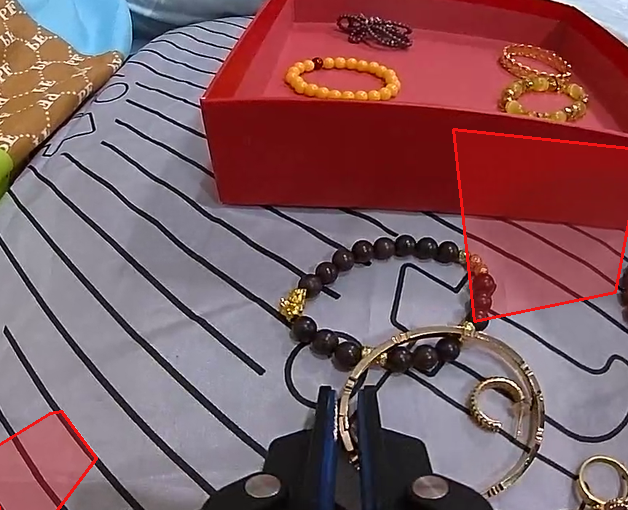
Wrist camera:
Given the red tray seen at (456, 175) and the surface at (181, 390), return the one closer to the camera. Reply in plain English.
Weighing the red tray seen at (456, 175) against the surface at (181, 390) for camera distance, the nearer is the surface at (181, 390).
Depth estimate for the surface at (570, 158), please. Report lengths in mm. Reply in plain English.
By my estimate, the surface at (570, 158) is 148 millimetres from the camera.
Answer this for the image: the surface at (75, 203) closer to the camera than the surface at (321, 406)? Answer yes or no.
no
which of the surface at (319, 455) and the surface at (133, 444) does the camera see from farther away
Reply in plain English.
Looking at the surface at (319, 455) and the surface at (133, 444), the one further back is the surface at (133, 444).
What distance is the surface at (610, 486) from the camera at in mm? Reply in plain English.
In this image, the depth of the surface at (610, 486) is roughly 102 millimetres.
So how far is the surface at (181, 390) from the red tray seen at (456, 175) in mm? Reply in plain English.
The 3D distance between the surface at (181, 390) and the red tray seen at (456, 175) comes to 123 millimetres.
